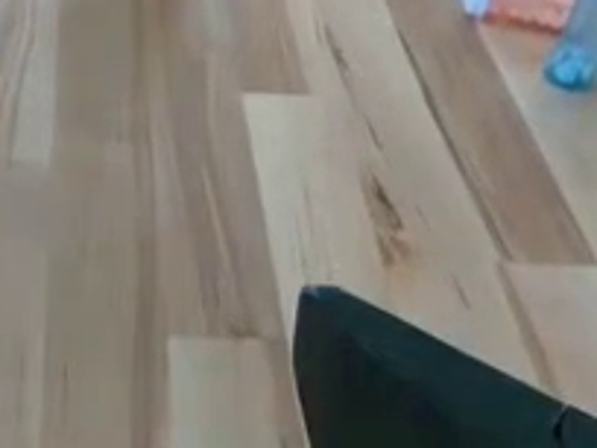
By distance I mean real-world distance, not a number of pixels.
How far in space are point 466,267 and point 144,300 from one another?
130mm

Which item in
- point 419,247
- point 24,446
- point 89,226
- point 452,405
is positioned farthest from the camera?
point 419,247

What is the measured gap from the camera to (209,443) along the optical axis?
0.32 metres

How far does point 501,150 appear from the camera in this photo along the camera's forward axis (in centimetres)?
45.7

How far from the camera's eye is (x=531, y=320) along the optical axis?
388 mm

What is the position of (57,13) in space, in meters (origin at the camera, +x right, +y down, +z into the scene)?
(-0.122, -0.108, 0.468)

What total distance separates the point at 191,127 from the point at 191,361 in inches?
5.03

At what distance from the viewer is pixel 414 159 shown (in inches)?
17.33

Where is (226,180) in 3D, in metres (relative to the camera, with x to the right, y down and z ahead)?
(-0.031, -0.019, 0.407)

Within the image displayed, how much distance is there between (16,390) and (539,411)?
26.0cm

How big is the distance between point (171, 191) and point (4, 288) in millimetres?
86

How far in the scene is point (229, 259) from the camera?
376mm

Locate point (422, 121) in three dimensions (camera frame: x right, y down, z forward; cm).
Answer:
(5.4, -4.8, 46.3)

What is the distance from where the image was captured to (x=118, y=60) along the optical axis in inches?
17.79

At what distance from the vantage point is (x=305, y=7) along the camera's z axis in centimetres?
51.3

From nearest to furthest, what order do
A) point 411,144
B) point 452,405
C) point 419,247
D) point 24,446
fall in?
point 452,405 → point 24,446 → point 419,247 → point 411,144

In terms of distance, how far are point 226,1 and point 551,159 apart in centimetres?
17.7

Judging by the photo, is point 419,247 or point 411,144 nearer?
point 419,247

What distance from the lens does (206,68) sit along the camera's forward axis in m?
0.46

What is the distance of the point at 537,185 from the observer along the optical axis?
0.45 metres

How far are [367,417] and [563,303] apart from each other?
318mm

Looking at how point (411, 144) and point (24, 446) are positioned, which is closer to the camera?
point (24, 446)
